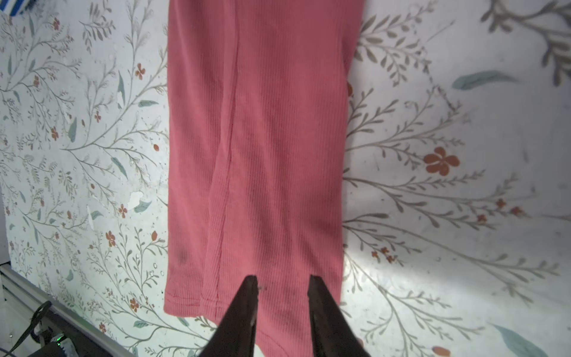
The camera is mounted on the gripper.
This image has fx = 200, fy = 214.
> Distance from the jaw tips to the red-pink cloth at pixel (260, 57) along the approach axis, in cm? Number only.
8.0
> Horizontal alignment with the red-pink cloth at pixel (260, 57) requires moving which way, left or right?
left
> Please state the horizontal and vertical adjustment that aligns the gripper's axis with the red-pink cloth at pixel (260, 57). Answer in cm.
left by 1.3, up by 9.2
